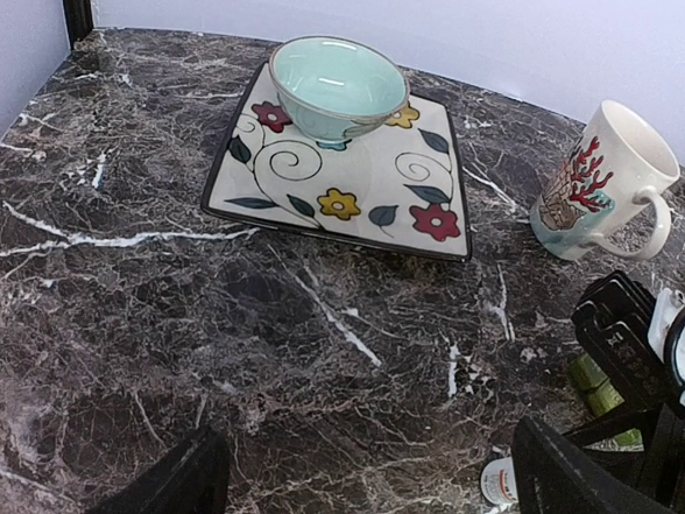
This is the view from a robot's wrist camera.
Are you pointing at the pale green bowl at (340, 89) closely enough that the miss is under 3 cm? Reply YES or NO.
NO
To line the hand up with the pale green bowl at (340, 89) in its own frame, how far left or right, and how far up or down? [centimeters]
Left 2.5 cm and up 6.8 cm
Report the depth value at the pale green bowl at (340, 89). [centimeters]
Around 34.9 cm
